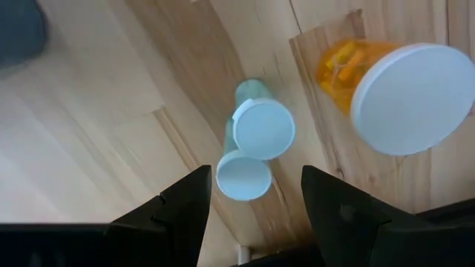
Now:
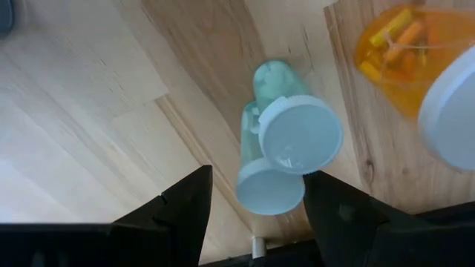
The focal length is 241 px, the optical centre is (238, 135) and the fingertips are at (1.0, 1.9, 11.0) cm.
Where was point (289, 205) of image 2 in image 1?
[261, 190]
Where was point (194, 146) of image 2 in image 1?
[185, 154]
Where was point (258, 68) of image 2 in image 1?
[239, 85]
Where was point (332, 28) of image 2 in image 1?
[297, 55]
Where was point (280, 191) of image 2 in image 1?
[252, 177]
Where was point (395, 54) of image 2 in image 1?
[345, 75]
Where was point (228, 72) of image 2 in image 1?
[215, 88]
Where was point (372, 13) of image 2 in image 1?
[326, 45]
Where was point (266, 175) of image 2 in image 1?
[239, 162]
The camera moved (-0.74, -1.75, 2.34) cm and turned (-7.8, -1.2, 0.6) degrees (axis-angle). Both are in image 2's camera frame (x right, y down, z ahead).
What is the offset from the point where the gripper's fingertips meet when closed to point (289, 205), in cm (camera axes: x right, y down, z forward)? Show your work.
Match in image 1: (261, 190)
Lens distortion: small
With the camera's turn undone = (261, 190) rotated by (7.8, 1.2, -0.6) degrees = (266, 156)
Parallax in y = 156 - 205 = -49 px
Pixels from centre = 156 - 135 = 21 px
Depth = (focal length * move down - pixels from centre * move ahead) / parallax = (241 * (-1.75) - 21 * 2.34) / (-49) = (-421.75 - 49.14) / (-49) = -470.89 / (-49) = 9.6 cm
Right of the camera = (x - centre x) * depth / focal length = (289 - 238) * 9.6 / 241 = 2.0 cm
Down from the camera = (y - centre y) * depth / focal length = (205 - 135) * 9.6 / 241 = 2.8 cm
From the fingertips = (right, down, depth) - fingertips = (2.0, 2.8, 9.6) - (1.0, 1.9, 11.0) = (1.0, 0.9, -1.4) cm
Between the fingers? yes
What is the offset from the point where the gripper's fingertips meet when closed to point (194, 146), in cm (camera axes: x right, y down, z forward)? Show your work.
Match in image 1: (185, 154)
Lens distortion: small
With the camera's turn undone = (185, 154) rotated by (7.8, 1.2, -0.6) degrees = (190, 122)
Parallax in y = 122 - 146 = -24 px
Pixels from centre = 122 - 135 = -13 px
Depth = (focal length * move down - pixels from centre * move ahead) / parallax = (241 * (-1.75) - (-13) * 2.34) / (-24) = (-421.75 - (-30.42)) / (-24) = -391.33 / (-24) = 16.3 cm
Right of the camera = (x - centre x) * depth / focal length = (194 - 238) * 16.3 / 241 = -3.0 cm
Down from the camera = (y - centre y) * depth / focal length = (146 - 135) * 16.3 / 241 = 0.7 cm
From the fingertips = (right, down, depth) - fingertips = (-3.0, 0.7, 16.3) - (1.0, 1.9, 11.0) = (-4.0, -1.2, 5.3) cm
Between the fingers? no
